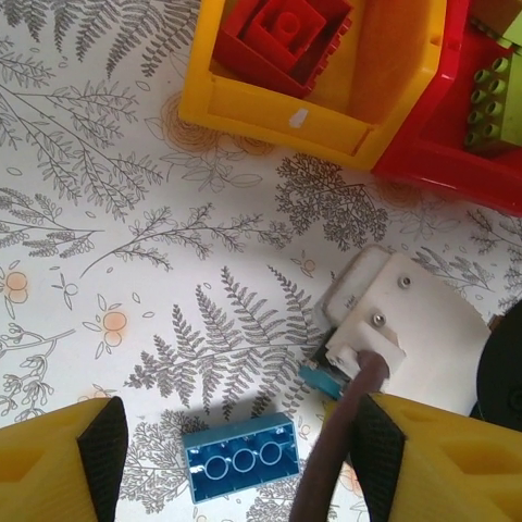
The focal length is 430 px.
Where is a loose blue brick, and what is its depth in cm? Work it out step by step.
Position in the image: (241, 459)
Endpoints: (188, 470), (296, 441)
Apparent size = √((296 − 188)² + (470 − 441)²) = 112 px
Real size ≈ 6.3 cm
Distance from the camera = focal length × real size / apparent size = 430 × 6.3 / 112 = 24.2 cm
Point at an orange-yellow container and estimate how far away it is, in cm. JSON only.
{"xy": [272, 114], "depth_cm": 23.2}
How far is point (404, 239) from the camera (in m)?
0.29
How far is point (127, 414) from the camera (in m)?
0.24
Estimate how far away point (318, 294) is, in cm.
27.5
